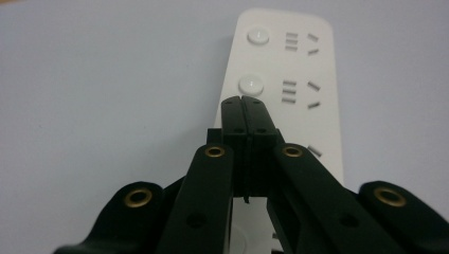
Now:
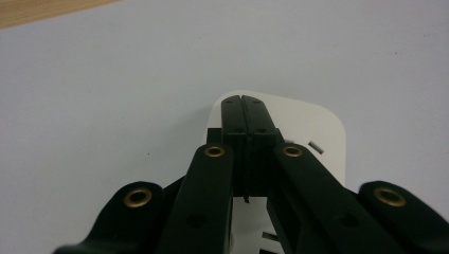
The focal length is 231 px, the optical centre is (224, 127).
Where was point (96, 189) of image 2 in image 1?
[151, 91]
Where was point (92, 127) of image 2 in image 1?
[140, 54]
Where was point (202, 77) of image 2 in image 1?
[221, 20]
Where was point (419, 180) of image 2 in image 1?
[388, 75]
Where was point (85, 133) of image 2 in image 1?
[135, 58]
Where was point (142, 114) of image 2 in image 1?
[178, 44]
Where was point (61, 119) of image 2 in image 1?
[114, 50]
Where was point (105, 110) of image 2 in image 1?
[148, 43]
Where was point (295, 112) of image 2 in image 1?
[296, 22]
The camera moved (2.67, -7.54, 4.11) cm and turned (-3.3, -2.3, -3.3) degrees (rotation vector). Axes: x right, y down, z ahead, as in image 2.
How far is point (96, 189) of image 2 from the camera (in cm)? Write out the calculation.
In image 1: (151, 91)
Lens distortion: small
Without the rotation = (151, 91) rotated by (3.3, 2.3, 3.3) degrees = (163, 74)
Disparity in y = 74 − 189 = -115 px
Pixels from centre = 74 − 127 = -53 px
Depth = (focal length × move down − pixels from centre × move ahead) ÷ disparity = (231 × (-7.54) − (-53) × 4.11) ÷ (-115) = (-1741.74 − (-217.83)) ÷ (-115) = -1523.91 ÷ (-115) = 13.3 cm
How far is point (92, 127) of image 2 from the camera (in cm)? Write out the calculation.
In image 1: (140, 54)
Lens distortion: small
Without the rotation = (140, 54) rotated by (3.3, 2.3, 3.3) degrees = (153, 36)
Disparity in y = 36 − 127 = -91 px
Pixels from centre = 36 − 127 = -91 px
Depth = (focal length × move down − pixels from centre × move ahead) ÷ disparity = (231 × (-7.54) − (-91) × 4.11) ÷ (-91) = (-1741.74 − (-374.01)) ÷ (-91) = -1367.73 ÷ (-91) = 15.0 cm
